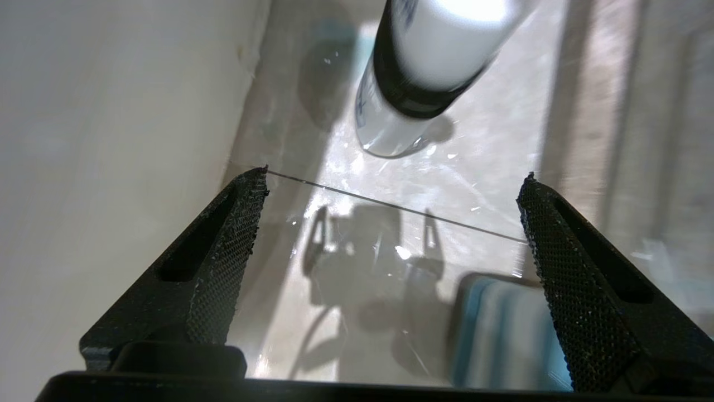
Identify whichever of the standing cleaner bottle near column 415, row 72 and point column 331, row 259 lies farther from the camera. Point column 331, row 259 is deeper.
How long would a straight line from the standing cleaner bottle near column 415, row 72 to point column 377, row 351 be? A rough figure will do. About 279 mm, straight-line.
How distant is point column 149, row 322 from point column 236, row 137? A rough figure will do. Roughly 323 mm in a straight line.
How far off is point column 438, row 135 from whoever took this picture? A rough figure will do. About 391 mm from the camera.
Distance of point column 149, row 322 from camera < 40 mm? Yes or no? no
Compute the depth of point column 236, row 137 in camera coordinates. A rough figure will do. The camera is 365 mm from point column 236, row 137.
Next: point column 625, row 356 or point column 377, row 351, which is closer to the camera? Looks like point column 625, row 356.
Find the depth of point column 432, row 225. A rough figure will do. 380 mm from the camera.
